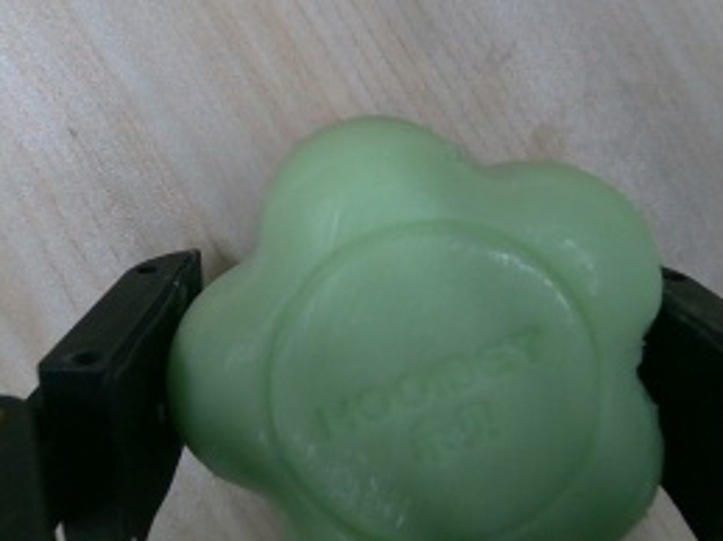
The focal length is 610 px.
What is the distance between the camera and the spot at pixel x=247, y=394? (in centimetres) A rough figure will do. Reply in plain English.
The range from the camera to the spot at pixel x=247, y=394 is 6 cm.
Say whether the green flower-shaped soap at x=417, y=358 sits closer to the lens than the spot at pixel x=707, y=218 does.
yep
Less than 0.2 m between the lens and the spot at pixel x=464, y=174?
yep
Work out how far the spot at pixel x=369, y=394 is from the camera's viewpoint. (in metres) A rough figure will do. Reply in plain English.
The z-distance from the camera to the spot at pixel x=369, y=394 is 0.06 m.
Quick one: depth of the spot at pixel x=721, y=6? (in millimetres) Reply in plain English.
In camera coordinates, the spot at pixel x=721, y=6 has a depth of 101 mm.
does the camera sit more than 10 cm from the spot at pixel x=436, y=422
nope
